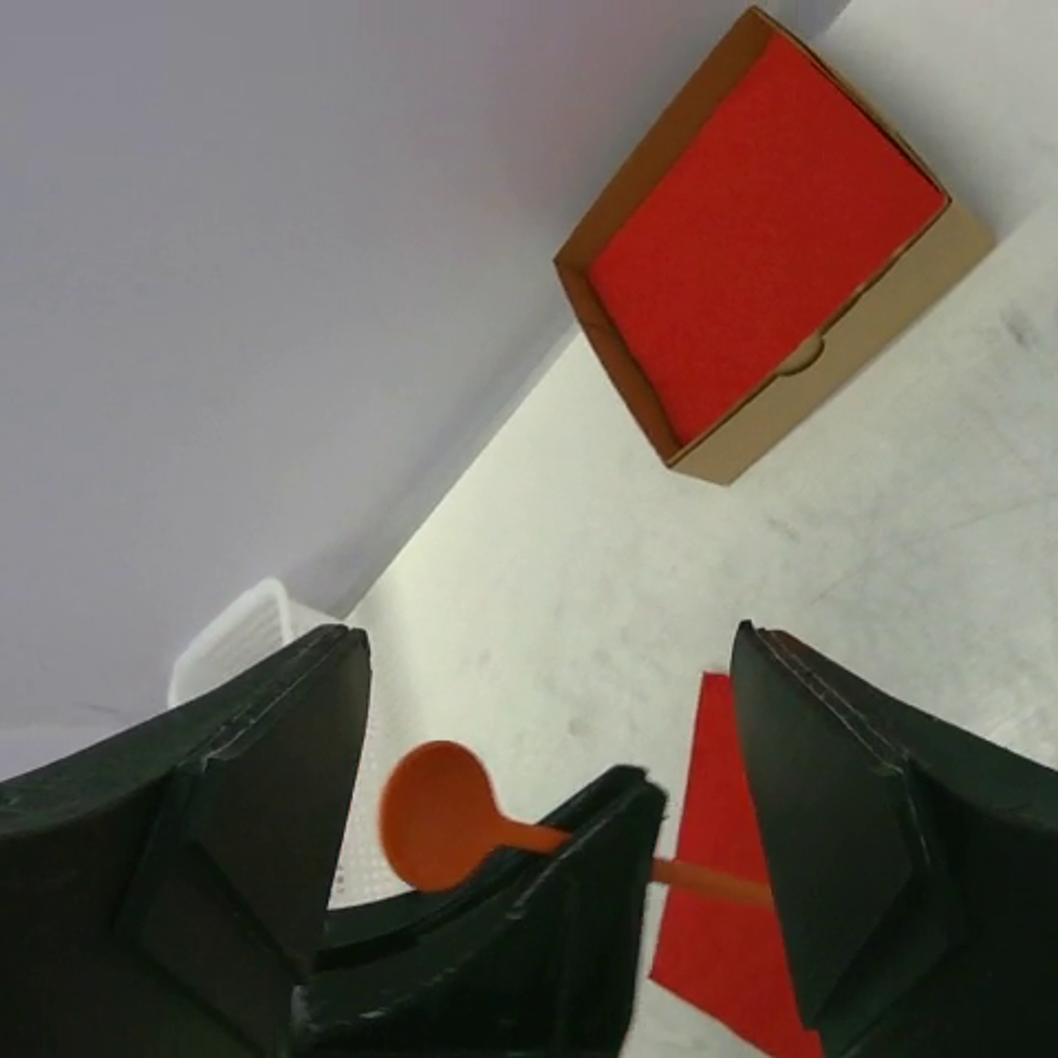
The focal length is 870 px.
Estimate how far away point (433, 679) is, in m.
0.77
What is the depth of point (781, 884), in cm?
12.3
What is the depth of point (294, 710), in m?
0.11
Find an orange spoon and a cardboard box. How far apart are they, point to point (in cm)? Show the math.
Orange spoon: at (439, 816), depth ~ 24.1 cm
Cardboard box: at (940, 252), depth ~ 44.2 cm
Gap in the image plane ~ 32.0 cm
Depth gap = 44.2 - 24.1 = 20.1 cm
Straight-line distance = sqrt(gap in the image plane**2 + depth gap**2) = sqrt(32.0**2 + 20.1**2) = 37.8 cm
